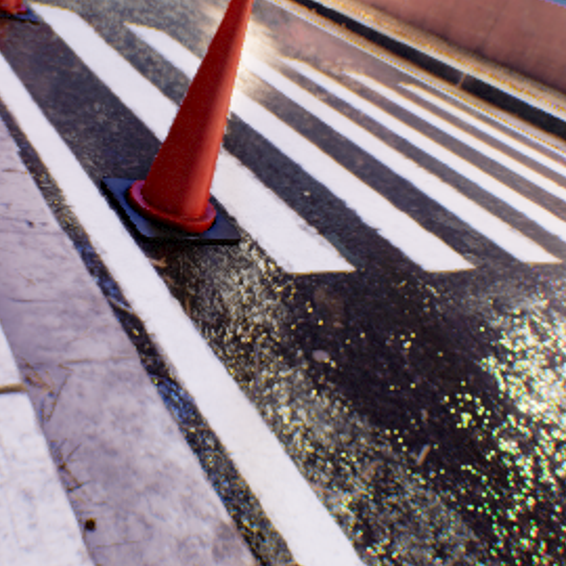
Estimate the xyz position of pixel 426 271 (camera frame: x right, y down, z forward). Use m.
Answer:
(0.55, -0.06, 2.75)

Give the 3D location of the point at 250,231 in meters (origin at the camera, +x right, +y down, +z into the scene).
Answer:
(-0.13, -0.20, 2.44)

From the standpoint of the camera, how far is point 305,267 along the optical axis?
236 cm

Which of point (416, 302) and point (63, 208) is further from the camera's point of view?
point (416, 302)

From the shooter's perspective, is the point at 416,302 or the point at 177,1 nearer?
the point at 416,302

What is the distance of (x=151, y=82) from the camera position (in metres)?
3.61

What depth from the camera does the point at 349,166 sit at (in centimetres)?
359

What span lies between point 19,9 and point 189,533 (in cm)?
356

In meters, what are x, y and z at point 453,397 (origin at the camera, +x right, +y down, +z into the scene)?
(0.47, 0.31, 2.02)

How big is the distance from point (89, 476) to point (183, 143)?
1.18 m

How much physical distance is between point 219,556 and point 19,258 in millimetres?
924

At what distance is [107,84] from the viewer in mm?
3285

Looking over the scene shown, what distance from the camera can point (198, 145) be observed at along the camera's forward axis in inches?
82.7

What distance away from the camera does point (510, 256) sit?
329 cm

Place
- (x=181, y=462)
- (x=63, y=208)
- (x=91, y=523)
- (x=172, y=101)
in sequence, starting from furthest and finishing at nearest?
(x=172, y=101) → (x=63, y=208) → (x=181, y=462) → (x=91, y=523)

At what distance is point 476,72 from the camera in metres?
8.12

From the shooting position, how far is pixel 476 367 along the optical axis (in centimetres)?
222

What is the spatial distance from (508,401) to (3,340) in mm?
1518

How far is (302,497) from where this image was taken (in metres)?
1.45

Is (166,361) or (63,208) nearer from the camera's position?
(166,361)

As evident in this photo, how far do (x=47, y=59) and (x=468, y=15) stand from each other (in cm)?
810

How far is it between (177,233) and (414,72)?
20.7 ft

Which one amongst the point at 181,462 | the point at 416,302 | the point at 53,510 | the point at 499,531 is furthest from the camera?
the point at 416,302
